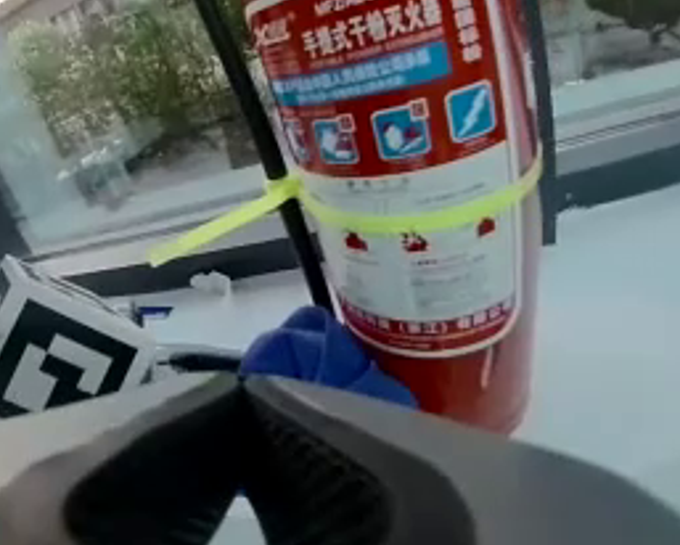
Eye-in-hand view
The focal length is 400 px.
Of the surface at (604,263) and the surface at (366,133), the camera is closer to the surface at (366,133).
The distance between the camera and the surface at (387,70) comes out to 13.2 centimeters.
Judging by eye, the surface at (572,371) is 33.4 centimeters from the camera.
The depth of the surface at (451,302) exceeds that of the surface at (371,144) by 4.4 centimeters.
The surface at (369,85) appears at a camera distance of 13.7 centimeters.
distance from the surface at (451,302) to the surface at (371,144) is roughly 8.7 centimeters
